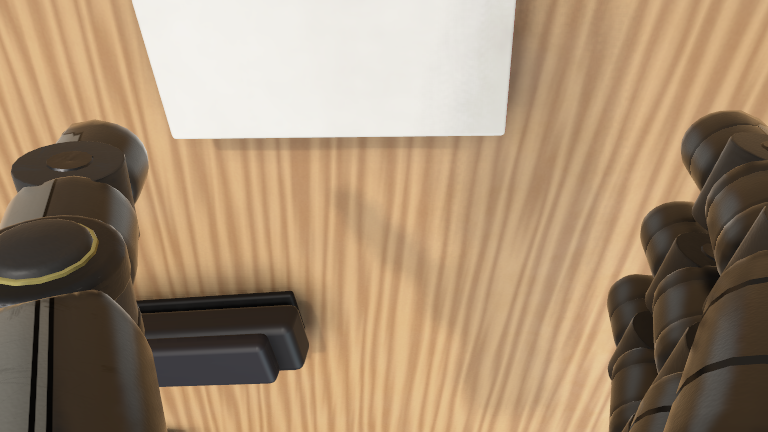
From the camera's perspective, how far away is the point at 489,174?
37.3 cm

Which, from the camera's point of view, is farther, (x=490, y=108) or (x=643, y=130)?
(x=643, y=130)

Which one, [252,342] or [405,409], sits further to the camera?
[405,409]

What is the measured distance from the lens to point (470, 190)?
1.252 ft

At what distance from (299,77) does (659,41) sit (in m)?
0.23

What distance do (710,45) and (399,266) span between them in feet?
0.89

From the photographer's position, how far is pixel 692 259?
0.13 m

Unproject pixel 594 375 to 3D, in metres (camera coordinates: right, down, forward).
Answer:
(0.203, 0.154, 0.477)

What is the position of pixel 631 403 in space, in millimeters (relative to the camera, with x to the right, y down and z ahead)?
(64, 49, 128)

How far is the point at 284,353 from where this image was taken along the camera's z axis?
16.63 inches

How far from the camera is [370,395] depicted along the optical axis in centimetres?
52.3

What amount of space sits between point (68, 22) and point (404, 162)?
25.4 centimetres

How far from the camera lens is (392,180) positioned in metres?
0.38

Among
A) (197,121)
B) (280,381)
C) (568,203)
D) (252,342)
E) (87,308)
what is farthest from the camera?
(280,381)

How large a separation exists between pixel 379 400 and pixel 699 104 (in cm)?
39.8

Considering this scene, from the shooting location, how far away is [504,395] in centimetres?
50.4

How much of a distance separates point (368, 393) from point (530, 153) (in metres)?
0.31

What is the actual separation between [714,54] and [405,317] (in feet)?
1.02

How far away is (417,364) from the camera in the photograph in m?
0.49

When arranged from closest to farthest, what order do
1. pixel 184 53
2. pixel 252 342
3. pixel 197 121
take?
1. pixel 184 53
2. pixel 197 121
3. pixel 252 342

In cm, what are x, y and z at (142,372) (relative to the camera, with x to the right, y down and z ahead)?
(-4.1, 2.7, 8.4)

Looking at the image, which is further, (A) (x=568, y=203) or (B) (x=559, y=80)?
(A) (x=568, y=203)

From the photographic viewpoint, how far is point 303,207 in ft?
1.33
